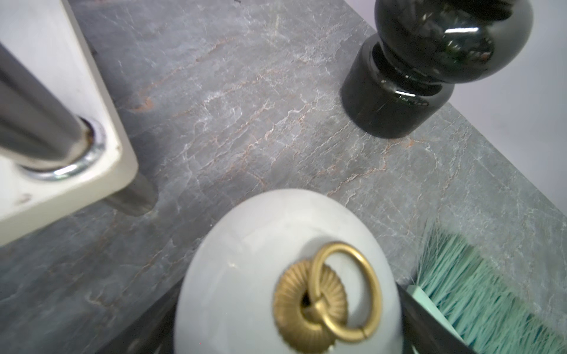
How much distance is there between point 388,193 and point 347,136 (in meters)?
0.064

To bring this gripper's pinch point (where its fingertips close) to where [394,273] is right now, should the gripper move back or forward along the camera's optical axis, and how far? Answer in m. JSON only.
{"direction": "forward", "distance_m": 0.057}

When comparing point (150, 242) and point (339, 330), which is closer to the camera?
point (339, 330)

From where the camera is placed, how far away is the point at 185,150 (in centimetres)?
16.4

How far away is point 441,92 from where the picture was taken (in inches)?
6.71

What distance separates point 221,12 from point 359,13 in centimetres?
20.1

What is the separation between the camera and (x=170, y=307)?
72 millimetres

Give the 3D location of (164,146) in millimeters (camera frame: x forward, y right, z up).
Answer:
(162, -99, 20)

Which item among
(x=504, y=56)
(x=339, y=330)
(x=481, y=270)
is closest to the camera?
(x=339, y=330)

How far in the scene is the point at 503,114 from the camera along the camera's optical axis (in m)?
0.229

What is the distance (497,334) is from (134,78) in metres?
0.348

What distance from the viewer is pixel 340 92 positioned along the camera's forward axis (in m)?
0.222

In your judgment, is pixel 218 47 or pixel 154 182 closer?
pixel 154 182

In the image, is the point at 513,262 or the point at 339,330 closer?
the point at 339,330

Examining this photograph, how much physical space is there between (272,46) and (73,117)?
0.208 m

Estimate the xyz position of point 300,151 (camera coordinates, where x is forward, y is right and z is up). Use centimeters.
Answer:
(18.2, 1.4, 1.8)

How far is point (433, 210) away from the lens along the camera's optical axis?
0.181 metres

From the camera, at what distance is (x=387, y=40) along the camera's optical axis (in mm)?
148

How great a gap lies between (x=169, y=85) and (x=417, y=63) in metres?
0.210

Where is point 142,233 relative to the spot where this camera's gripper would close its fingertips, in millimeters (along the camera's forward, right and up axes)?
(39, -97, 12)

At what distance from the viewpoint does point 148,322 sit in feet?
0.210

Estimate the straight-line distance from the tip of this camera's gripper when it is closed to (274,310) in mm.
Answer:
40

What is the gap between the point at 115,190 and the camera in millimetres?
92

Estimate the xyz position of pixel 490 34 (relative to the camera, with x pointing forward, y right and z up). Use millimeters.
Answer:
(125, 129, 81)

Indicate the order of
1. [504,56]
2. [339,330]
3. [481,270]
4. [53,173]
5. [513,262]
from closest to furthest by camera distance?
[339,330]
[53,173]
[504,56]
[481,270]
[513,262]

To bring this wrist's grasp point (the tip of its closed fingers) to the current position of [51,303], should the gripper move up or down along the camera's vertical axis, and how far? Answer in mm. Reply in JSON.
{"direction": "down", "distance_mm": 19}

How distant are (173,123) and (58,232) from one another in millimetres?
100
